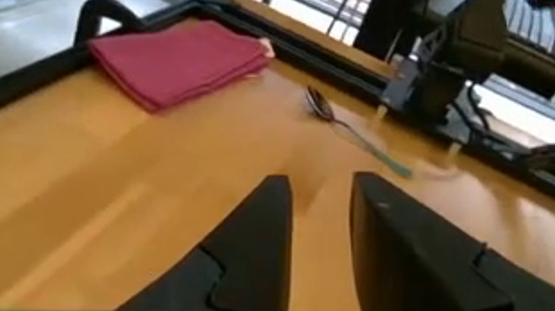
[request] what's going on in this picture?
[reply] a robot gripper is pointed at a wooden tabletop with a folded reddish cloth and a spoon lying on it, with some black equipment along the far edge.
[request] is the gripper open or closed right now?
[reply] open, at least partly
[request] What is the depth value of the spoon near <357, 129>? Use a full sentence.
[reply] The spoon near <357, 129> lies at roughly 744 mm from the camera.
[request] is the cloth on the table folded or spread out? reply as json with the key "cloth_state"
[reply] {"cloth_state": "folded"}
